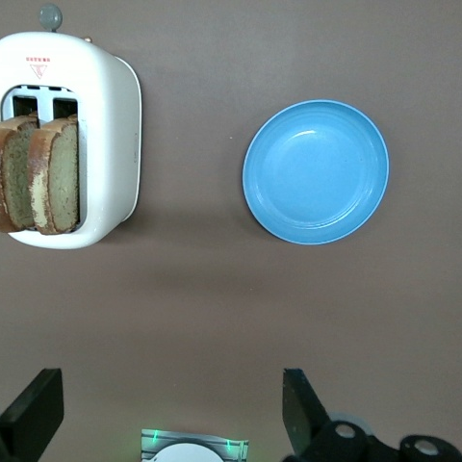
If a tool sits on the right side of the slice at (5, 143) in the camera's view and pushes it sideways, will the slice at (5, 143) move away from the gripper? yes
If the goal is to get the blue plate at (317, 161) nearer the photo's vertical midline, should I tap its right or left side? right
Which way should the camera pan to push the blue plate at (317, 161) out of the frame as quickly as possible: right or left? left
